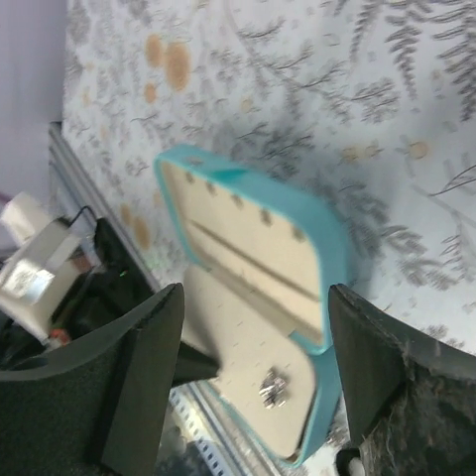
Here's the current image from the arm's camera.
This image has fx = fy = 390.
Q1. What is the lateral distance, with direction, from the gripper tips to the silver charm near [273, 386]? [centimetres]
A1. 1.1 centimeters right.

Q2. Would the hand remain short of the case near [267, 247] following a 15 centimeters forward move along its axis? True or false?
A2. False.

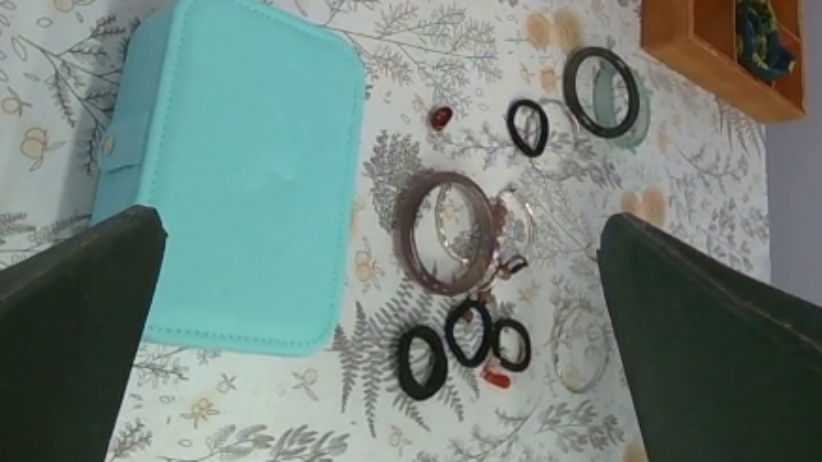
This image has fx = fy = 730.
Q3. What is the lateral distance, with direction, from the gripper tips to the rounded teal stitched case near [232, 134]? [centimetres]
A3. 6.4 centimeters left.

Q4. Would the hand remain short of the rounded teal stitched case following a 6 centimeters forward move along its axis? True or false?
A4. True.

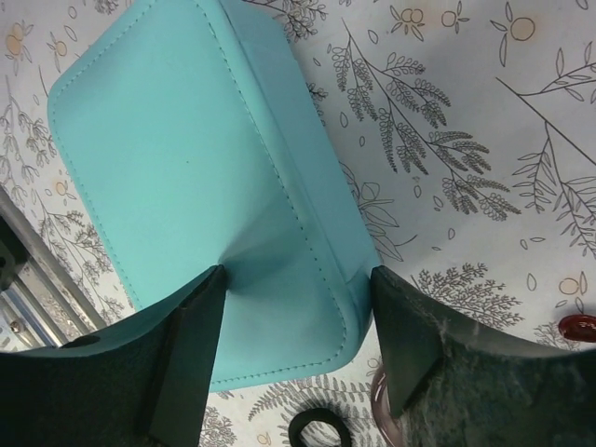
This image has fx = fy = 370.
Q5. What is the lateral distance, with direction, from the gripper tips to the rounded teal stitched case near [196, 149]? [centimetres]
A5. 3.8 centimeters left.

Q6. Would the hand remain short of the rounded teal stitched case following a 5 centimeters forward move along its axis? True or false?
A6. False.

